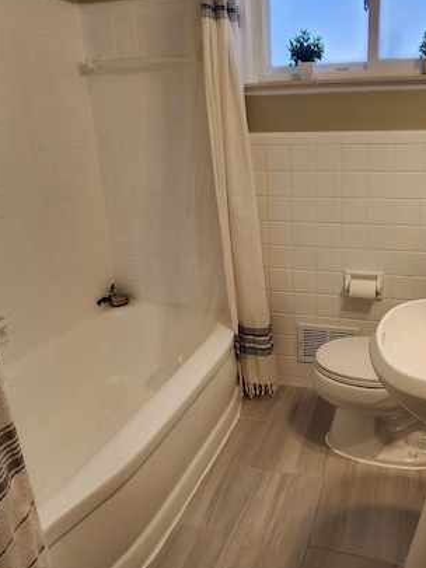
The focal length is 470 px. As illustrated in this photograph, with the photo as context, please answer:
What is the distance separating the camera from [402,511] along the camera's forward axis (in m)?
1.57

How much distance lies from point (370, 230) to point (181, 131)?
3.21 feet

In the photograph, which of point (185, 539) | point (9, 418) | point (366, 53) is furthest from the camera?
point (366, 53)

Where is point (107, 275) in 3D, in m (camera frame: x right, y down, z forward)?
(-0.52, -0.05, 2.55)

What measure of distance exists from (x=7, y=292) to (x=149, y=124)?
966mm

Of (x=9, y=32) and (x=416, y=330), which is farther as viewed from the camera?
(x=9, y=32)

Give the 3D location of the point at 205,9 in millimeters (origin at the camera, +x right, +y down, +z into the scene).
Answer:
(-15, -1064, 1794)

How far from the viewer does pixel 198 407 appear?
1.80m

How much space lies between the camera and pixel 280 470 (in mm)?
1820

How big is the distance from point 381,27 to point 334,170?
61cm

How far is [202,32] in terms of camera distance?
1847mm

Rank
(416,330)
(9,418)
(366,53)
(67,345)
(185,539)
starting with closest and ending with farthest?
(9,418)
(416,330)
(185,539)
(366,53)
(67,345)

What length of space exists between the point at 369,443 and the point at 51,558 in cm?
116

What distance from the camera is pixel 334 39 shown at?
75.7 inches

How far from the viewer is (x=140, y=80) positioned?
2.22 meters

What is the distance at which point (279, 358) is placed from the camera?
2.35 metres

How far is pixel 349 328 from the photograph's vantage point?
215 centimetres

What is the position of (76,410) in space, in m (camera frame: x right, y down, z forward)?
(-0.55, 0.53, 2.13)

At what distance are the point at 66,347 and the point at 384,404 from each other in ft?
4.61

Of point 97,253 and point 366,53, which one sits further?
point 97,253

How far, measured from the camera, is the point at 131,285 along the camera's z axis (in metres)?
2.57

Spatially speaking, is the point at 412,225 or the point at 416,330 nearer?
the point at 416,330

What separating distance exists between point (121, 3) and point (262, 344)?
1665mm
